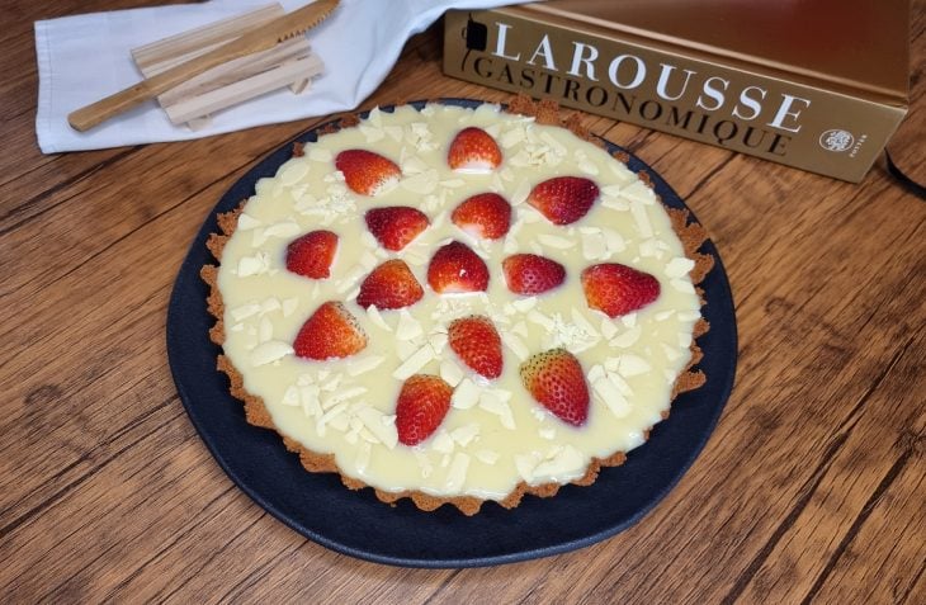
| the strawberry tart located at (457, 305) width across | 25.7 cm |
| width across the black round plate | 24.4 cm |
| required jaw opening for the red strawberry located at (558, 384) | 2.7 cm |
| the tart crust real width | 25.9 cm |
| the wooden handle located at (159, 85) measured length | 12.8 cm |
